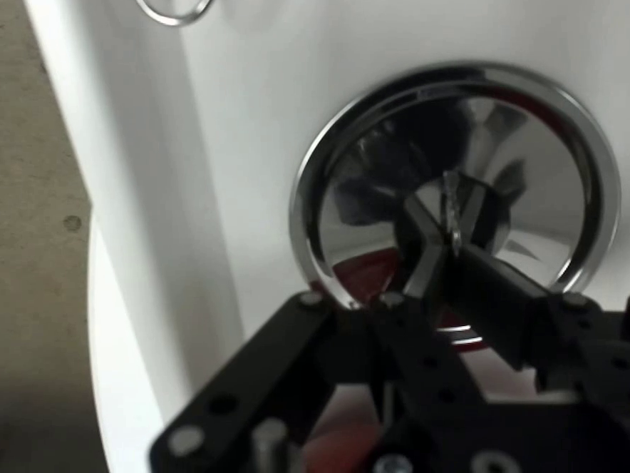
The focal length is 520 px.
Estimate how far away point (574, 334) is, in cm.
10.9
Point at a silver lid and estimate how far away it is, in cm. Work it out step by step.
Location: (479, 122)
Edge pixels: (293, 195), (615, 168)
Span in pixels = sqrt((615 - 293)**2 + (195 - 168)**2) = 323 px
Physical span ~ 9.9 cm
Depth = focal length * physical span / span in pixels = 520 * 9.9 / 323 = 15.9 cm
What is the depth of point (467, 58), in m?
0.147
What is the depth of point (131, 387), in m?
0.205
